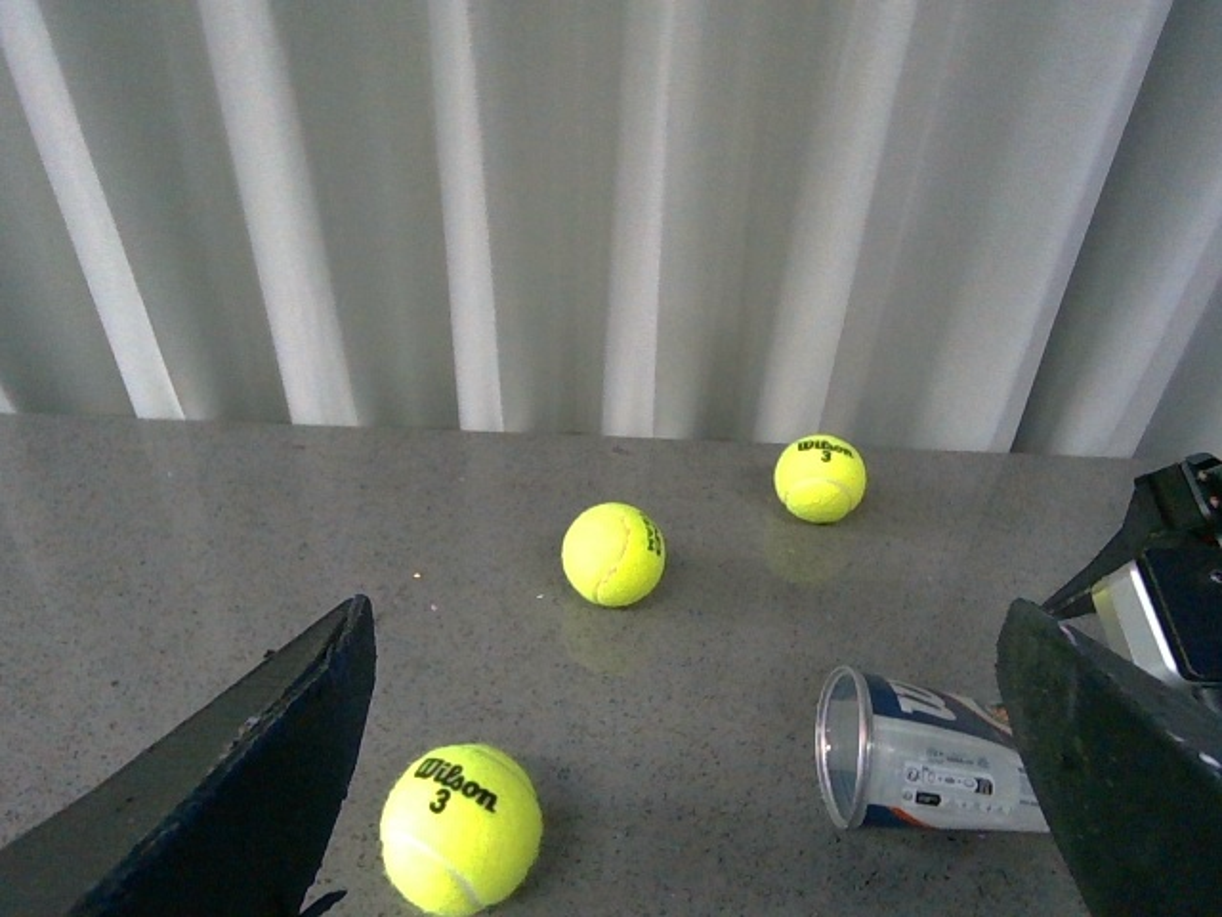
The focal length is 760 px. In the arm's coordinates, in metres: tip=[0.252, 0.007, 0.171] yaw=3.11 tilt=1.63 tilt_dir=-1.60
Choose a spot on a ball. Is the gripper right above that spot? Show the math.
Ball: at (461, 831)
Going straight down, the gripper lands: below the picture
Error right in the picture ≈ -0.063 m
Error up in the picture ≈ 0.128 m
Picture right, in the arm's axes = (cos(yaw), sin(yaw)) = (cos(3.11), sin(3.11)) = (-1.000, 0.032)
Picture up, in the arm's axes = (-sin(yaw), cos(yaw)) = (-0.032, -1.000)
Move = error right · picture right + error up · picture up = -0.063 · (-1.000, 0.032) + 0.128 · (-0.032, -1.000) = (0.059, -0.130) m
Target = tip + move = (0.252, 0.007) + (0.059, -0.130) = (0.311, -0.123) m
Distance to move = √(0.059² + (-0.130)²) = 0.143 m
Lined up (within 0.02 m)? 0.143 ≥ 0.02, so no
